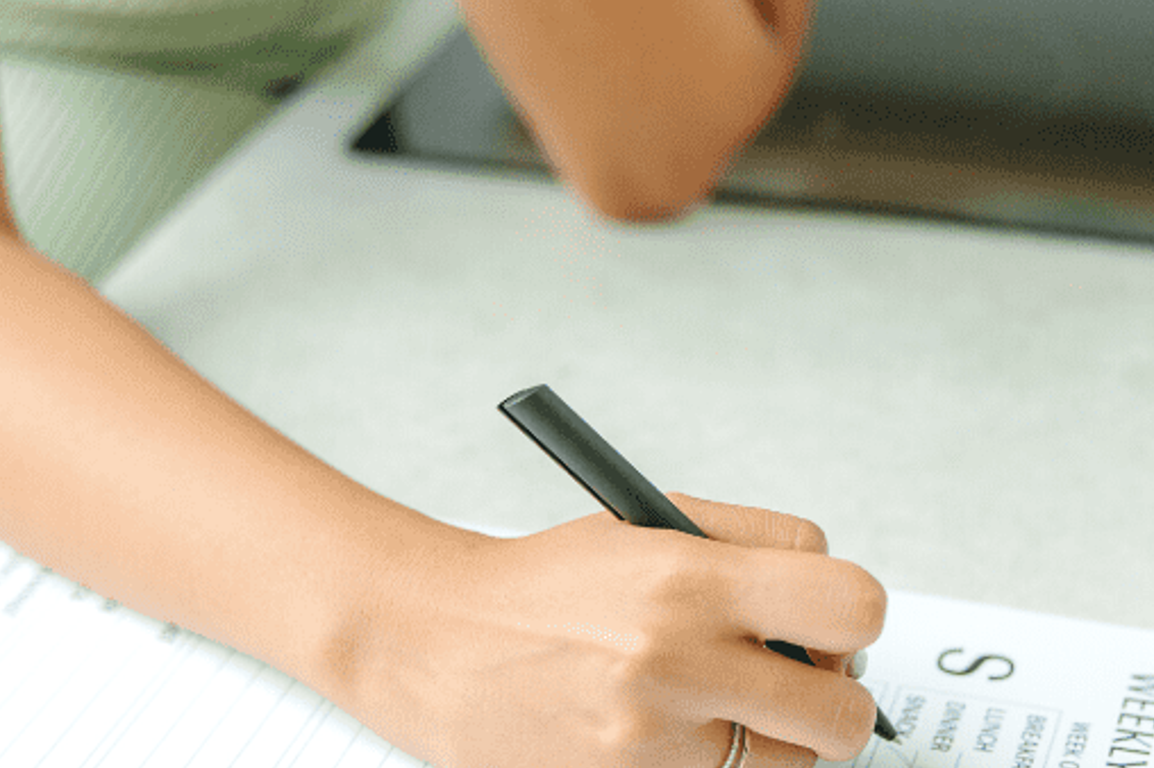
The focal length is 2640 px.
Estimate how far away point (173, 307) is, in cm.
79.7
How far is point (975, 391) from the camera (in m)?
0.740
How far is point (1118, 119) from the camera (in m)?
0.835
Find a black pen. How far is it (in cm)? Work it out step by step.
Location: (616, 482)
Opposite edges: (512, 396), (898, 737)
Apparent size = √((898 − 512)² + (737 − 396)²) = 515 px
True size ≈ 11.5 cm
Depth = focal length × true size ÷ apparent size = 2640 × 11.5 ÷ 515 = 59.0 cm
